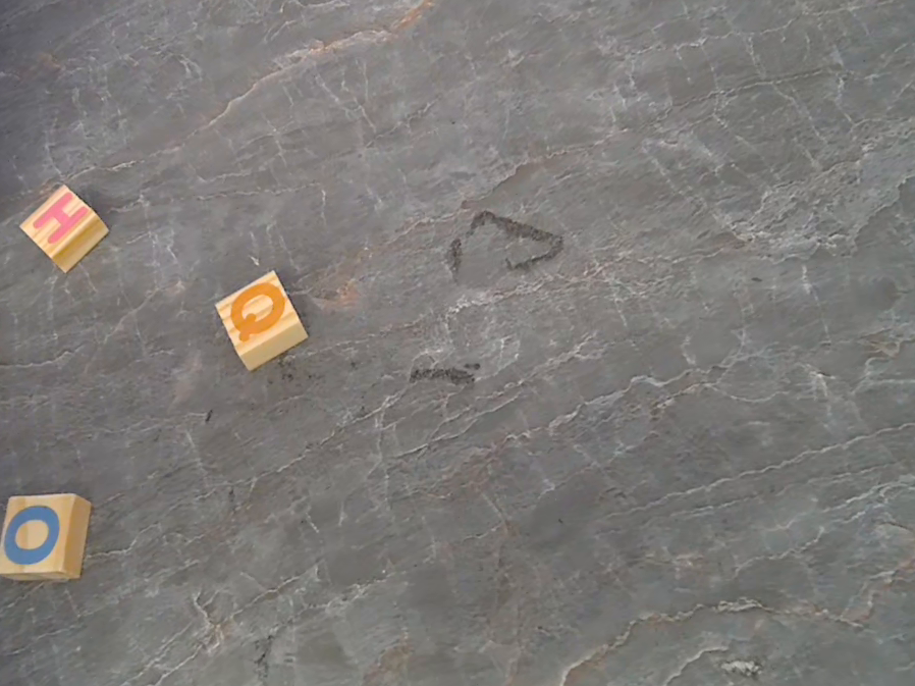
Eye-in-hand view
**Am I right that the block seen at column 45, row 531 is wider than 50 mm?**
No.

